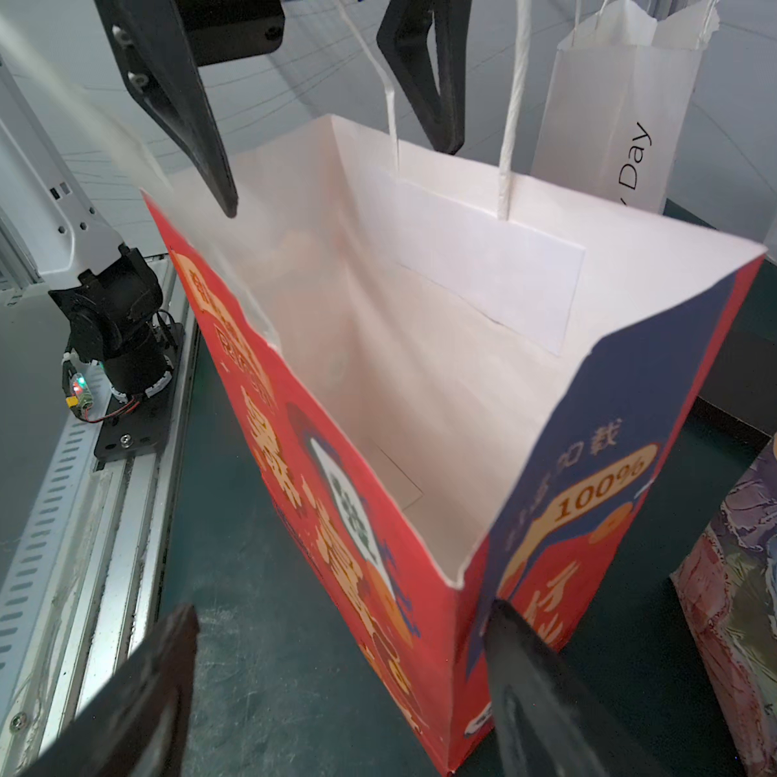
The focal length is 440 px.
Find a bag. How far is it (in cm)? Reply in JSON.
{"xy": [627, 60], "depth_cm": 29.7}
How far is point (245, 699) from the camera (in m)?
0.289
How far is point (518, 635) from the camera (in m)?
0.083
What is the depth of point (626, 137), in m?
0.318
